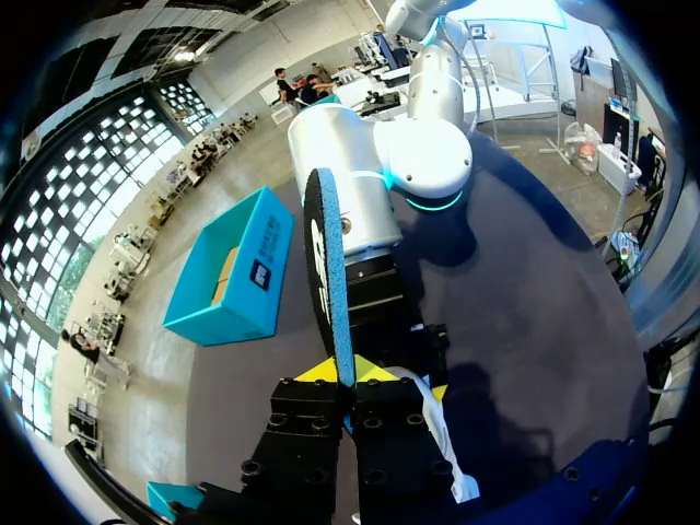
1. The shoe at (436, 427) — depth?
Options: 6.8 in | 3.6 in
6.8 in
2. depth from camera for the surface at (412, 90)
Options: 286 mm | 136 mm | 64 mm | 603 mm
286 mm
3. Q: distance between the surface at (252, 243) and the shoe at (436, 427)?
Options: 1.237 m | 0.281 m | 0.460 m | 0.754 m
0.460 m
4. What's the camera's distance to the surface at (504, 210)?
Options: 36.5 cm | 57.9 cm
36.5 cm
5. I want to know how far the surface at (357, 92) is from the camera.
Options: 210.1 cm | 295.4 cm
295.4 cm
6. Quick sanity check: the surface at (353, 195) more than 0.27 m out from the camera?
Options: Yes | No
No
